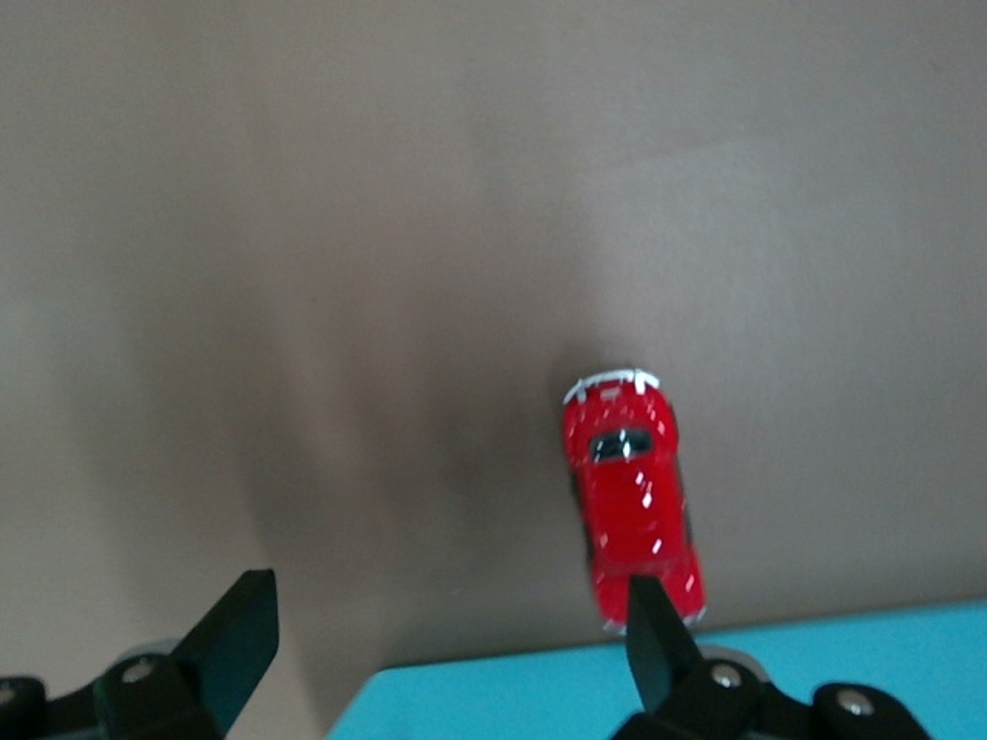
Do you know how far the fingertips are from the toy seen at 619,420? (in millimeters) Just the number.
101

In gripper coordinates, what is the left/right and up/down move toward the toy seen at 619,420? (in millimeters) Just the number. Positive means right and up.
60, 32

